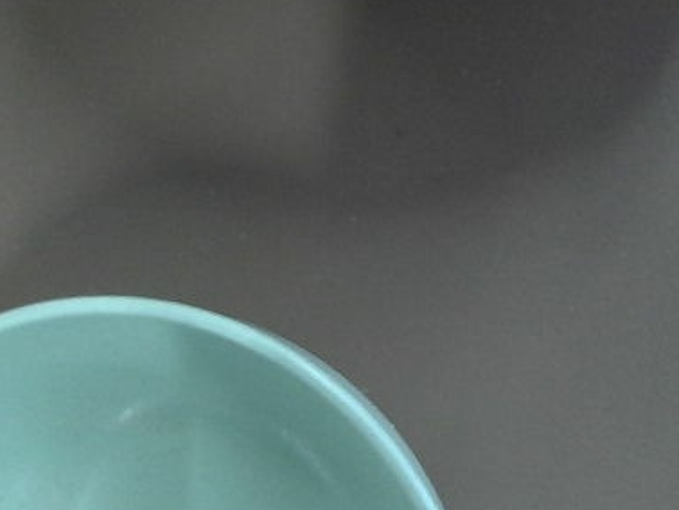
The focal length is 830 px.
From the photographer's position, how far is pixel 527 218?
0.709 feet

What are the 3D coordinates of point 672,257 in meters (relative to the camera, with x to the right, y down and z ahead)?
(0.088, 0.001, 0.213)

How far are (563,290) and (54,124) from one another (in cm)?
14.1

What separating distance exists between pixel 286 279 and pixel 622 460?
0.10m

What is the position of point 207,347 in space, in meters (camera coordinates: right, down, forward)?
(-0.027, 0.019, 0.178)

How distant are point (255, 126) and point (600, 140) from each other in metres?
0.09

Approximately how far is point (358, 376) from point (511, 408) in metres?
0.04

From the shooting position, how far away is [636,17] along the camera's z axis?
21.4 centimetres

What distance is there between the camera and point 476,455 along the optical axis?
216mm

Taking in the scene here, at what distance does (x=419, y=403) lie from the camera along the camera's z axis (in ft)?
0.71

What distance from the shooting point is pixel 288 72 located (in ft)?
0.72

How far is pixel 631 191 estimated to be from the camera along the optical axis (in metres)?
0.21

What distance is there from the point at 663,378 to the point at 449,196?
73 mm

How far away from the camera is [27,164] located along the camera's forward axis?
0.23m

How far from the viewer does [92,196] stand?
223mm

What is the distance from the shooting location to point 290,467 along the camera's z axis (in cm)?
20.6

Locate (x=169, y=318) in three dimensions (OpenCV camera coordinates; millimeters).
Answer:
(-32, 12, 163)
